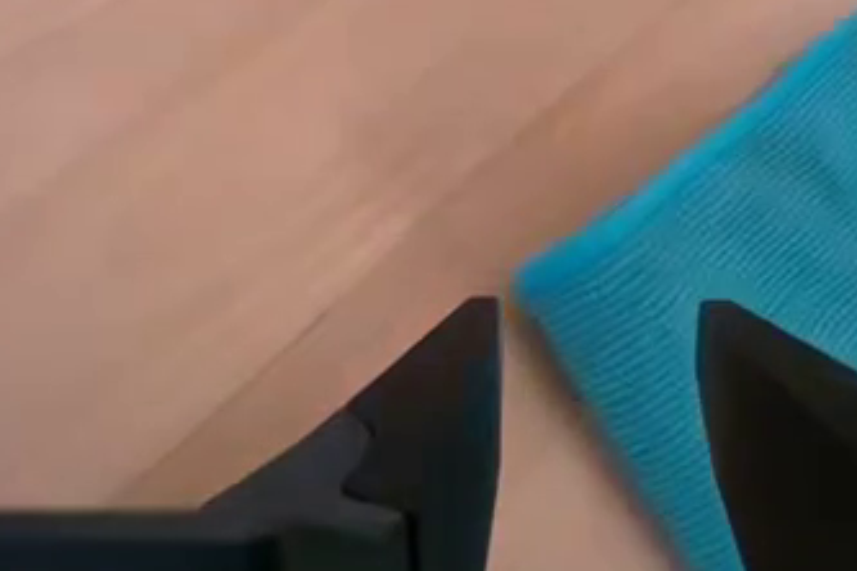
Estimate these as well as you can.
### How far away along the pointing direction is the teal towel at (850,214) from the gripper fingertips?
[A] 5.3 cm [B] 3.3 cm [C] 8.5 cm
C

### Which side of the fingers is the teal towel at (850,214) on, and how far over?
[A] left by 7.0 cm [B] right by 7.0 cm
B

